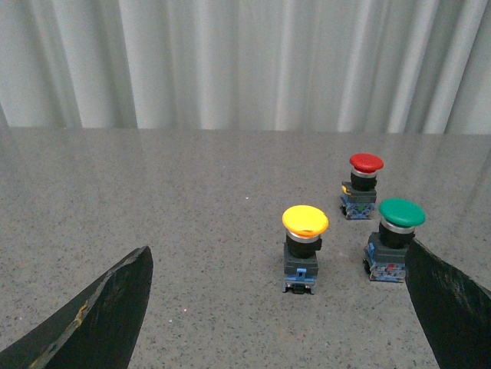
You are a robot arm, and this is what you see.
<question>How much distance separates the camera from the yellow cap located at <304, 221>? Report lengths in millimeters.</question>
<answer>254</answer>
<question>the yellow cap located at <304, 221>, width
Report lengths in millimeters.</question>
<answer>38</answer>
